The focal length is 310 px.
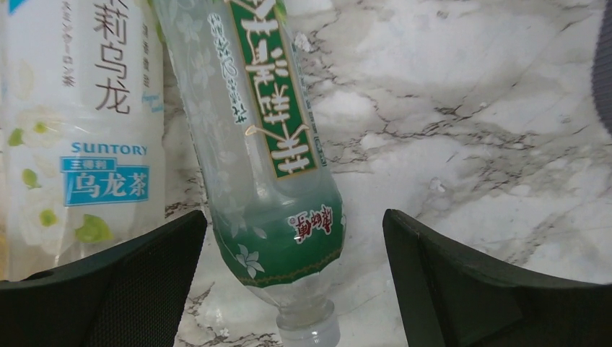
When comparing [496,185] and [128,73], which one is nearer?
[128,73]

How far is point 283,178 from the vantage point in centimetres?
13.0

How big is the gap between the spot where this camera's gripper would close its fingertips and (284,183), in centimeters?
2.5

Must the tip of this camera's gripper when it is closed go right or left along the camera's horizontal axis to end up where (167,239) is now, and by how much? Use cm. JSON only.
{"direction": "left", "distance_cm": 4.2}

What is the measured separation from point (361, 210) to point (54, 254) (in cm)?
15.2

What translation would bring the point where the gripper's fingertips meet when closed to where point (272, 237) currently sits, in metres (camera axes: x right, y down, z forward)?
(-0.007, 0.006, -0.022)

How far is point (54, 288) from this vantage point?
6.1 centimetres

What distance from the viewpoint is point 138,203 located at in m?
0.140

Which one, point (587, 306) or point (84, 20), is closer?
point (587, 306)

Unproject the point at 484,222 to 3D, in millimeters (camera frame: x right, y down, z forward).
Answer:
(114, 29, 202)

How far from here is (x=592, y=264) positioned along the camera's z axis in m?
0.208

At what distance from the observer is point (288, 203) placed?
0.129 m

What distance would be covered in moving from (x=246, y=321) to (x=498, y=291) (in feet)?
0.541

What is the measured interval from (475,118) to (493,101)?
0.016m

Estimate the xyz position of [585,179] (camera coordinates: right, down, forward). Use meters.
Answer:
(0.184, 0.001, 0.206)

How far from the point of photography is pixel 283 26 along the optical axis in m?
0.139

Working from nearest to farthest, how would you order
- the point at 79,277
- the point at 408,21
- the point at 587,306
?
the point at 587,306
the point at 79,277
the point at 408,21

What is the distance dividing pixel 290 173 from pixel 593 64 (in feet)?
0.720

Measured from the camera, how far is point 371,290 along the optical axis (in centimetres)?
19.7

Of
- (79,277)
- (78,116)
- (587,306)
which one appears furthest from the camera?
(78,116)

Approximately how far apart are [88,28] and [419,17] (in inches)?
7.02

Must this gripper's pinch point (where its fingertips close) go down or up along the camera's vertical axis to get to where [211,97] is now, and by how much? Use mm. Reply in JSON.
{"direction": "up", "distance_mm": 51}

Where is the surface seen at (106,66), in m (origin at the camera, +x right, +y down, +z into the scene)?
(-0.085, -0.047, 0.131)

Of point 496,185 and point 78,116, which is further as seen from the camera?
point 496,185

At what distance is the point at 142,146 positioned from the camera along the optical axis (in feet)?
0.465

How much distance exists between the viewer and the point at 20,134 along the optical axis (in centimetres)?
12.2

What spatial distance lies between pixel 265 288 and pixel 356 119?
0.112m
